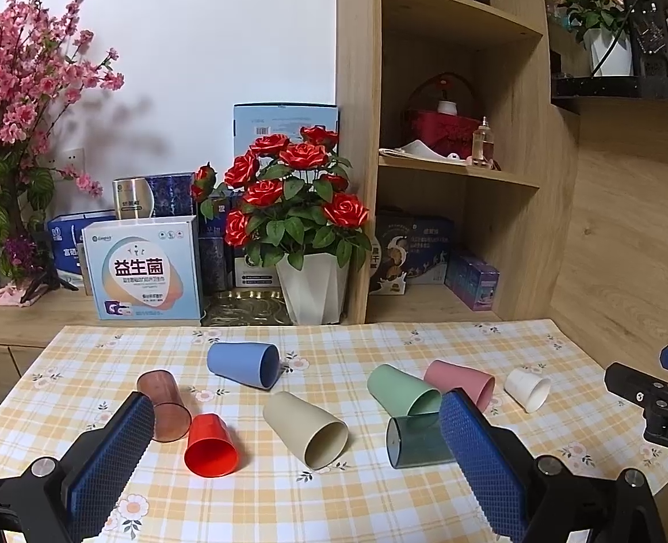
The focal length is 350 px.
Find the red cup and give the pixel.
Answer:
(212, 445)

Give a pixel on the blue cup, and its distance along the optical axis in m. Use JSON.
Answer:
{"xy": [243, 363], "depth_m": 0.509}

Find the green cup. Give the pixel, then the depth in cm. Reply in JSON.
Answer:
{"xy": [404, 389], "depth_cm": 46.4}

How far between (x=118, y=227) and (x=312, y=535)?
0.701m

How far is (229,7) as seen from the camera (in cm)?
76.8

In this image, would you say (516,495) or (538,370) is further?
(538,370)

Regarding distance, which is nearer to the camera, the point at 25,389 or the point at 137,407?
the point at 137,407

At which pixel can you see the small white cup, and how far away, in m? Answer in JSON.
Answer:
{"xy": [528, 389], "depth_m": 0.488}

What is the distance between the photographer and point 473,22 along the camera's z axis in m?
0.633

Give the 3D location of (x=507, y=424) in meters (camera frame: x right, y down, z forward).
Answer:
(0.280, 0.233, 0.474)

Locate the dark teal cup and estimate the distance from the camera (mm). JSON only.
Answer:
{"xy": [416, 441], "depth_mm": 380}

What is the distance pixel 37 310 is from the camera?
733mm

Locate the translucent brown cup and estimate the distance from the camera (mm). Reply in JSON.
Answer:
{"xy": [164, 405], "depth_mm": 385}

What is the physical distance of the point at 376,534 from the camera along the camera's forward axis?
305 millimetres

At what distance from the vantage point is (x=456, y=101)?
0.890m

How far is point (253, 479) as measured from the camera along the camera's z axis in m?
0.364

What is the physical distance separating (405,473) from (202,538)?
0.843ft

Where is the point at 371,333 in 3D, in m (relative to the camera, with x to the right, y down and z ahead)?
(0.079, 0.128, 0.725)

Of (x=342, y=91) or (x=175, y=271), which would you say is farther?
(x=342, y=91)

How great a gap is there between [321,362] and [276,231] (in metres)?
0.243

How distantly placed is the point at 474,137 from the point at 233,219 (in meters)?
0.574

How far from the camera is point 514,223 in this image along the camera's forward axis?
32.16 inches

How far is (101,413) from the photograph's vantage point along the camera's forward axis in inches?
16.47
